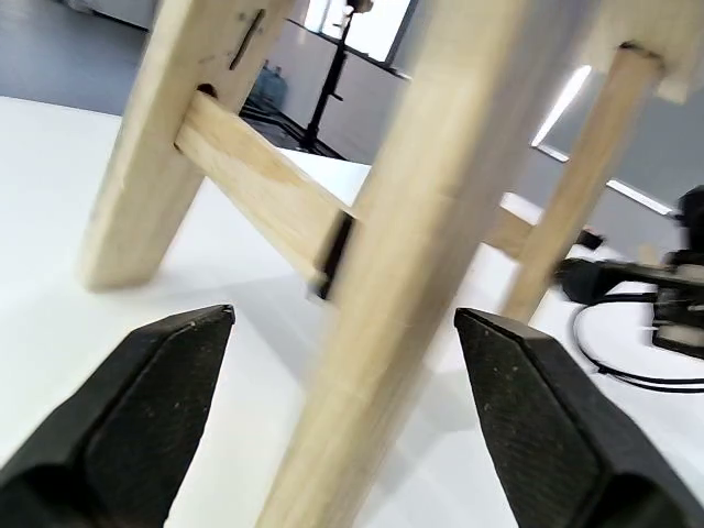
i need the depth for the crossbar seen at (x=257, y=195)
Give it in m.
The distance from the camera to the crossbar seen at (x=257, y=195) is 0.134 meters.
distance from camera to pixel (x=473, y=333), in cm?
Looking through the camera, pixel (x=473, y=333) is about 8.8 centimeters away.
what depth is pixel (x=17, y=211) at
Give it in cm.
The camera is separated from pixel (x=17, y=211) by 20.3 centimeters.
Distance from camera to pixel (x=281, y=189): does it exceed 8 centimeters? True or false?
True
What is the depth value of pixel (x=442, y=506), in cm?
From the viewpoint of this photo, pixel (x=442, y=506) is 17.2 centimeters away.
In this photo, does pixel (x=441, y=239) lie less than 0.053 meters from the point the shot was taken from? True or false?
False
